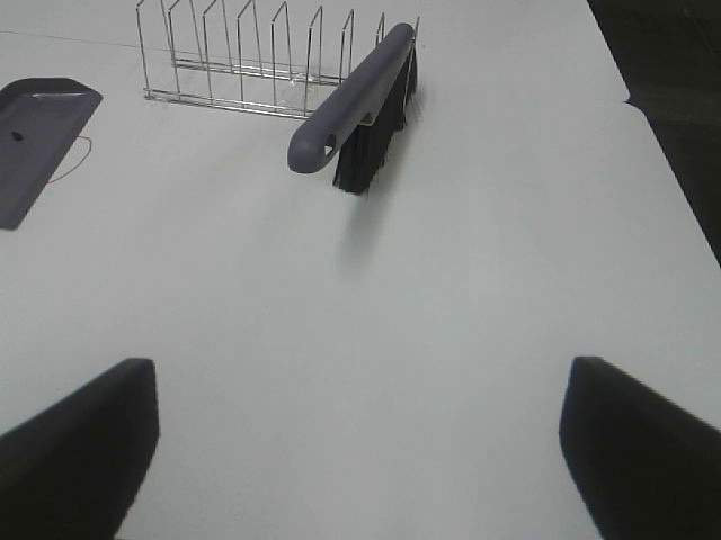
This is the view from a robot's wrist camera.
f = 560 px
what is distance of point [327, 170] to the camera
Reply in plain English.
From where the picture was taken, point [327, 170] is about 57.0 centimeters away.
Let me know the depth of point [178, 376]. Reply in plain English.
The depth of point [178, 376] is 39.6 centimeters.
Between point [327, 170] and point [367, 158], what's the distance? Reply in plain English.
Going straight from point [327, 170] to point [367, 158] covers 5.6 centimeters.
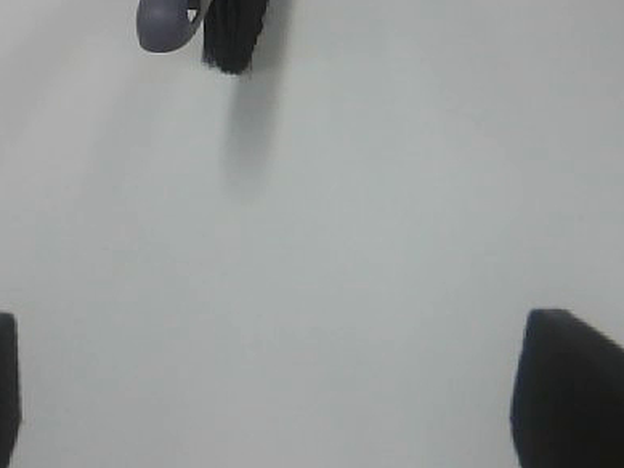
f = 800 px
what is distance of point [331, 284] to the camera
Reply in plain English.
From where the picture was taken, point [331, 284] is about 43.5 centimeters away.
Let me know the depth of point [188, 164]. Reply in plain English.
The depth of point [188, 164] is 48.4 centimeters.
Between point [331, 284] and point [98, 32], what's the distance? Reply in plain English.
Going straight from point [331, 284] to point [98, 32] covers 27.0 centimeters.
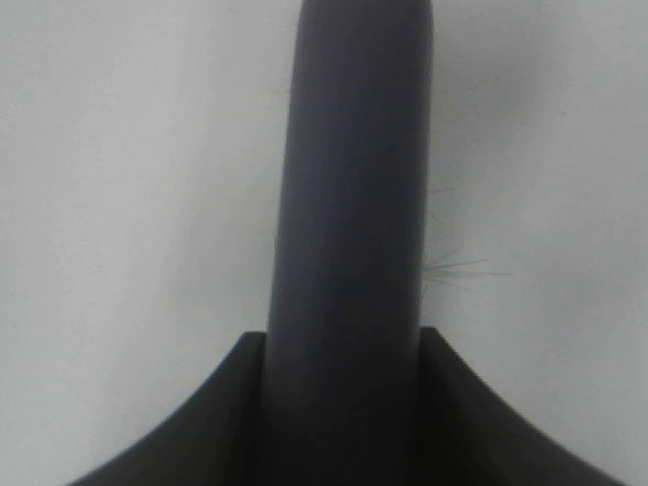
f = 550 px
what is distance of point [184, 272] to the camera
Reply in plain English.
From where the picture was taken, point [184, 272] is about 20.7 centimeters away.
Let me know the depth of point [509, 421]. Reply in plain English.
The depth of point [509, 421] is 8.2 centimeters.
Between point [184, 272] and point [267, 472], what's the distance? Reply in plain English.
Going straight from point [184, 272] to point [267, 472] covers 13.1 centimeters.
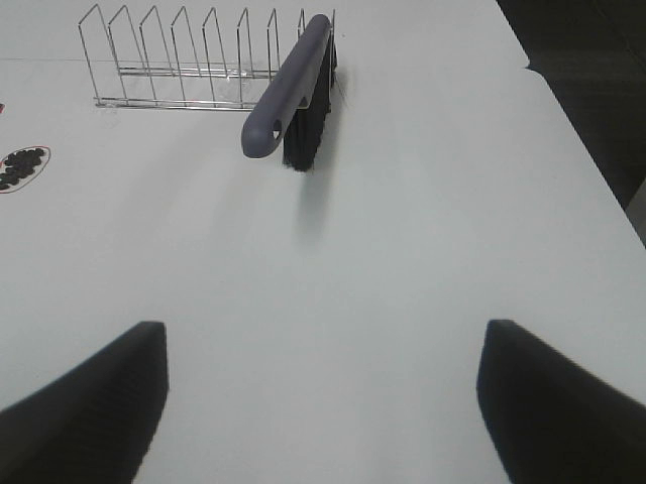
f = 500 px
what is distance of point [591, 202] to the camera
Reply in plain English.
From where the picture was taken, point [591, 202] is about 52.2 centimeters away.
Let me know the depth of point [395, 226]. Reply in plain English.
The depth of point [395, 226] is 49.4 centimeters.
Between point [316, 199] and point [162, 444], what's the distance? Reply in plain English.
Going straight from point [316, 199] to point [162, 444] covers 26.8 centimeters.
